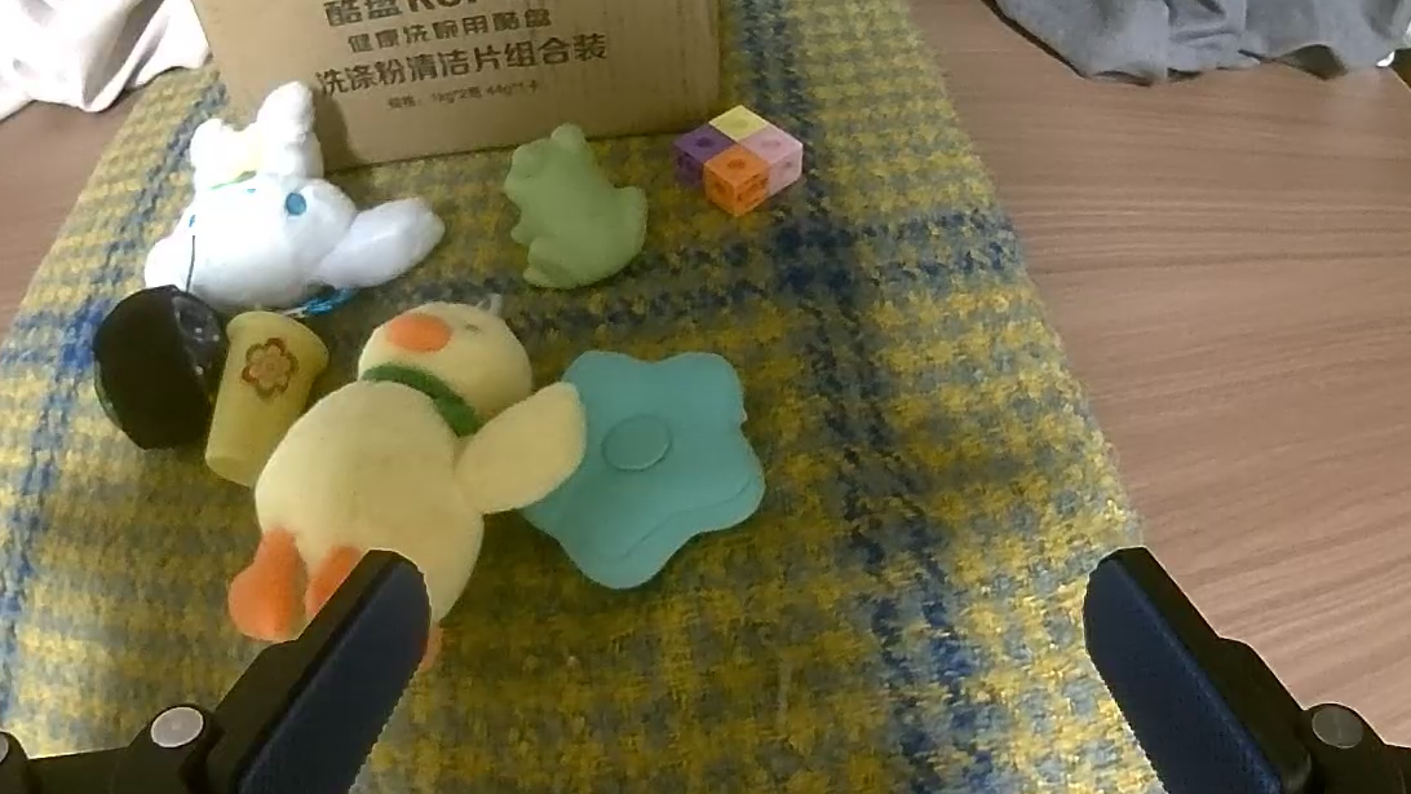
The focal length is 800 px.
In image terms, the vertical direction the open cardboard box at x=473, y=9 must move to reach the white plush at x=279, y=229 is down.
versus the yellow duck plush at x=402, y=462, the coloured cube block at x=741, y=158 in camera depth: farther
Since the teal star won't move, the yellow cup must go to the right in the image to meet it.
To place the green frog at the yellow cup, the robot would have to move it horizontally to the left in the image.
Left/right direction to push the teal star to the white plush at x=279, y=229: left.
